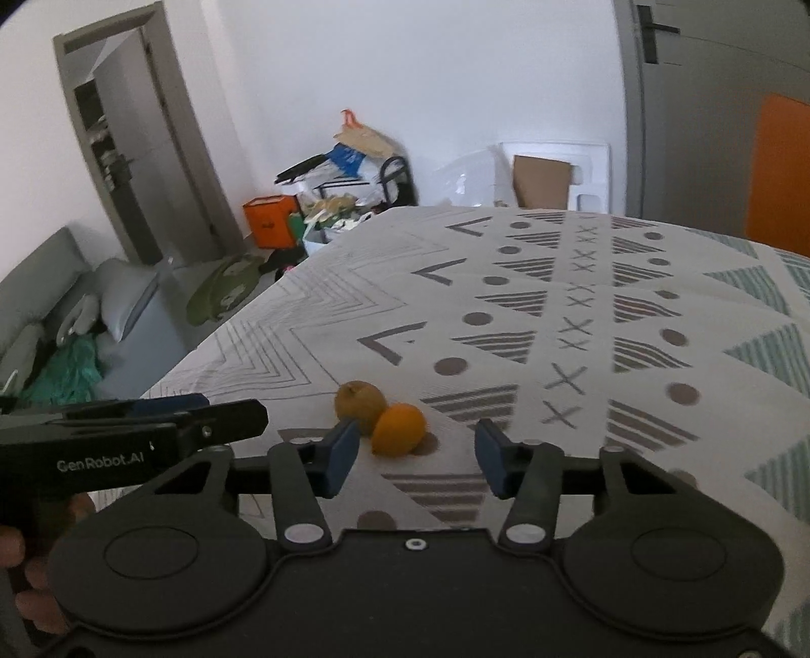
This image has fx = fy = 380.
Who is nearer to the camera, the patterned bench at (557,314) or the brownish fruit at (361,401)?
the brownish fruit
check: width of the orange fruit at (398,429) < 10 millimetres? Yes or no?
no
